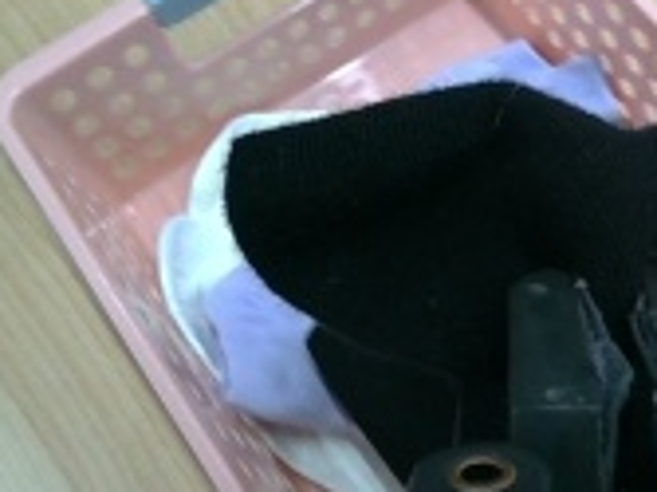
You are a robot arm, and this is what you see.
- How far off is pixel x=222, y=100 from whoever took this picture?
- 38.0 centimetres or so.
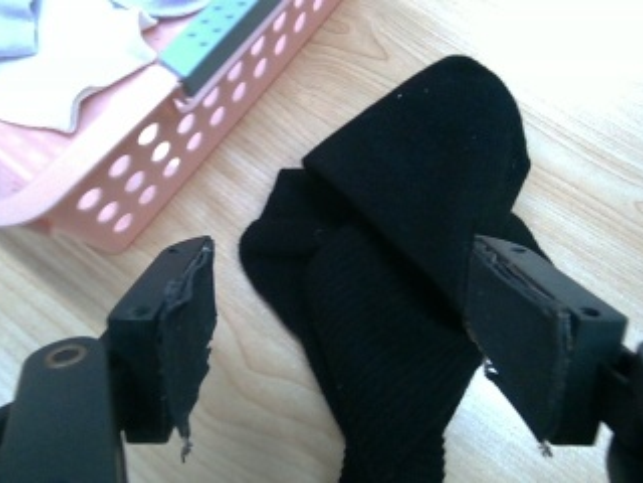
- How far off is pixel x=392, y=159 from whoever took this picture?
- 18.2 centimetres or so.
